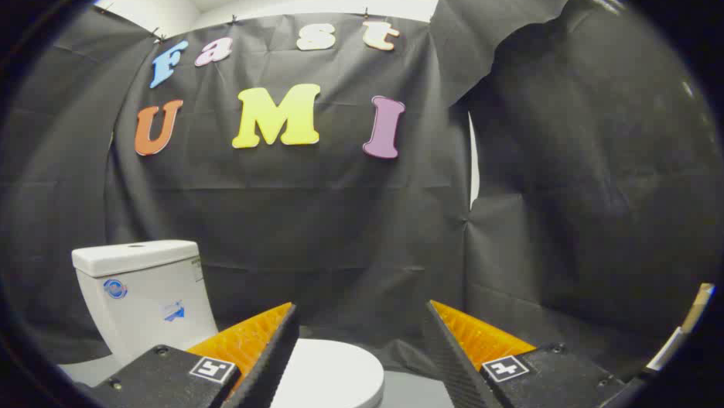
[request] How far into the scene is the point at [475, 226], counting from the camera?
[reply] 30.6 inches.
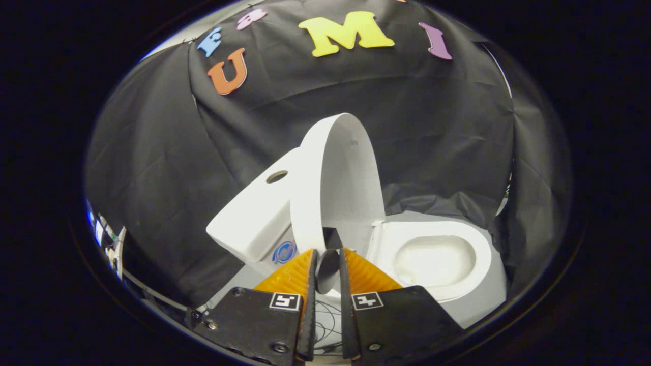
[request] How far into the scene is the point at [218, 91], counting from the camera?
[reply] 24.2 inches.
